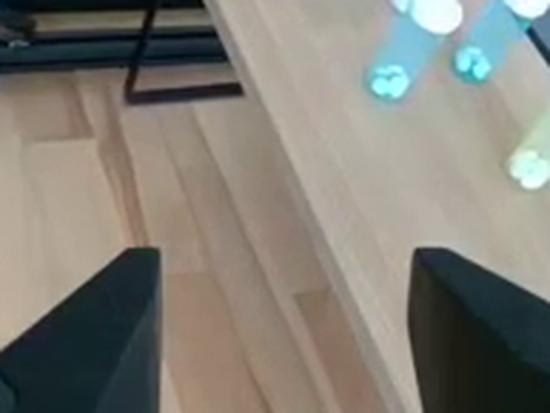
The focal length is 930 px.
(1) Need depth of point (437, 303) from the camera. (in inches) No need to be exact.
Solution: 4 inches
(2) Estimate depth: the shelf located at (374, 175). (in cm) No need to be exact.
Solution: 45 centimetres
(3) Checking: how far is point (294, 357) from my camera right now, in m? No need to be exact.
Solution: 0.55 metres
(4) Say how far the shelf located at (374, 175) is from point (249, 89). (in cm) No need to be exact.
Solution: 8 centimetres
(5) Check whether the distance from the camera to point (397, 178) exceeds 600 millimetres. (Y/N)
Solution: N
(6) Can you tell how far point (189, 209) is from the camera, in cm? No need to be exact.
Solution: 59 centimetres
